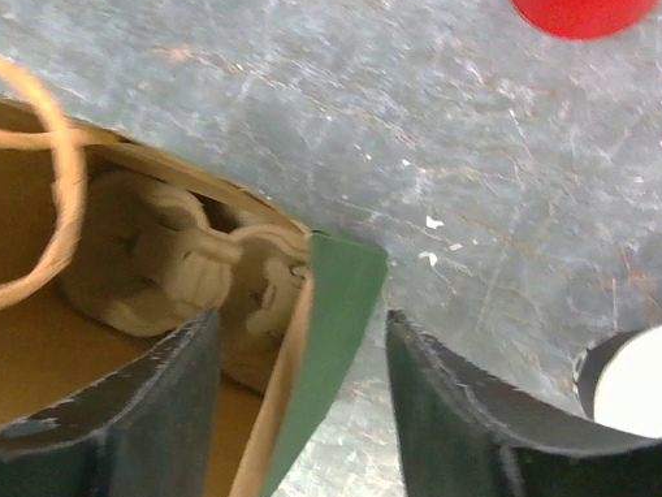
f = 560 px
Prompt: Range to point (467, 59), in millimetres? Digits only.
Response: 396

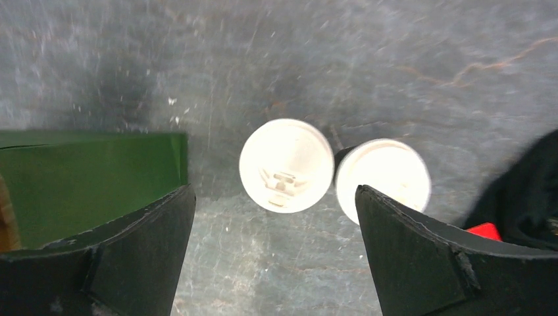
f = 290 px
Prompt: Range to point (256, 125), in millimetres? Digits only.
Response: 373

